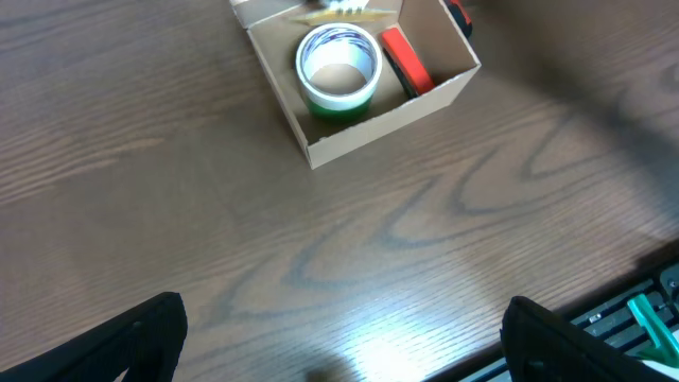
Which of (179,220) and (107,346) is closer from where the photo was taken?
(107,346)

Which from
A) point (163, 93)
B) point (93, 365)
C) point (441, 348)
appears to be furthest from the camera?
point (163, 93)

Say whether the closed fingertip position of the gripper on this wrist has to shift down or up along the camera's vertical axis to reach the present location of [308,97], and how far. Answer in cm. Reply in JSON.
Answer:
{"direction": "up", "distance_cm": 13.7}

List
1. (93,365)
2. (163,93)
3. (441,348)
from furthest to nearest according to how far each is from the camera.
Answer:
(163,93) → (441,348) → (93,365)

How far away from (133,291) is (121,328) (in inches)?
15.03

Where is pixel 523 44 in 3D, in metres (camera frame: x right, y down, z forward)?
(0.239, -0.193, 0.448)

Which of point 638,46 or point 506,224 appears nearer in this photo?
point 506,224

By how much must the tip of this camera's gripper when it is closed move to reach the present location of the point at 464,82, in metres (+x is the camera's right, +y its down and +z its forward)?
(0.126, -0.145, 0.256)

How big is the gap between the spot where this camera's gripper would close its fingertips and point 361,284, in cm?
30.9

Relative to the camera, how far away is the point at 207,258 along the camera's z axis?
39.7cm

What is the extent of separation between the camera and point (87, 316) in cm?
38.4

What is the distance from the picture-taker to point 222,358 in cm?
38.0

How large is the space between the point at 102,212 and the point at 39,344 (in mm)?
156

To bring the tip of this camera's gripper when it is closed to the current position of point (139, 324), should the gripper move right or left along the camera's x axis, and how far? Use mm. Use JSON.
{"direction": "left", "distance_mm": 44}

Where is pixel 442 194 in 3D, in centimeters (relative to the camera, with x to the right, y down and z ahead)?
(12.1, 0.4, 41.4)

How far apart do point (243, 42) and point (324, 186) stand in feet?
0.705

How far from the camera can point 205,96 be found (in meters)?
0.429

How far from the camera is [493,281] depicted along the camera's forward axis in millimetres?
398

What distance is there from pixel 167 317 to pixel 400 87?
401mm

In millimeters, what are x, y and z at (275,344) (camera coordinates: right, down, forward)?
(-74, 171, 383)

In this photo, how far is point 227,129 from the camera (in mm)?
422

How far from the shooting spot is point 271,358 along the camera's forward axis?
0.380 meters

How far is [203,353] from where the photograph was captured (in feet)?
1.247

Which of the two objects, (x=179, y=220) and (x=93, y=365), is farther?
(x=179, y=220)

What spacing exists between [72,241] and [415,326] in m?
0.408

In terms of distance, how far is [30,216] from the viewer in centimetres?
40.1

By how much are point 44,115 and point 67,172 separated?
0.082 meters
